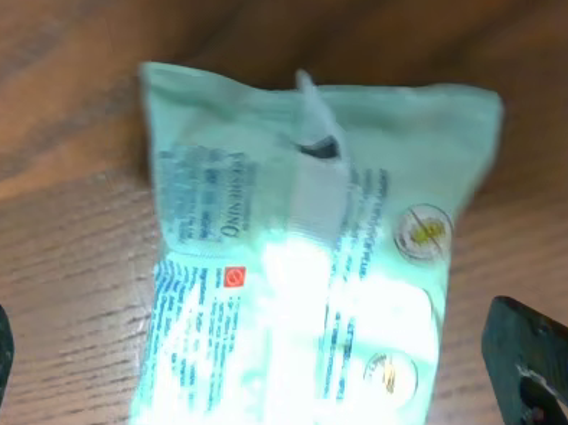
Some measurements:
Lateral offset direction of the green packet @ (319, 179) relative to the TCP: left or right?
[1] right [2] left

[1] right

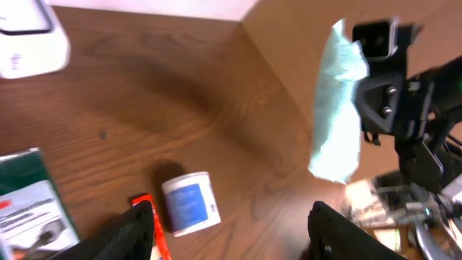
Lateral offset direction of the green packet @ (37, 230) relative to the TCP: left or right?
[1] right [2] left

[2] left

